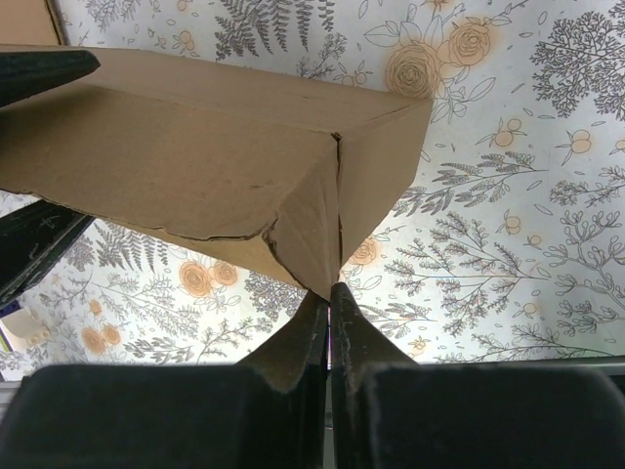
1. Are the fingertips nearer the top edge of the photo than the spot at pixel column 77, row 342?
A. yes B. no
A. yes
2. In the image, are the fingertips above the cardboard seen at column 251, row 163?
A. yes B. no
B. no
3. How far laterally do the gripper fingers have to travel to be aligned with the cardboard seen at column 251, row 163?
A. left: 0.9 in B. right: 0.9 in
A. left: 0.9 in
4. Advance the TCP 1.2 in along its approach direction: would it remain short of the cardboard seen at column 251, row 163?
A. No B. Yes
A. No
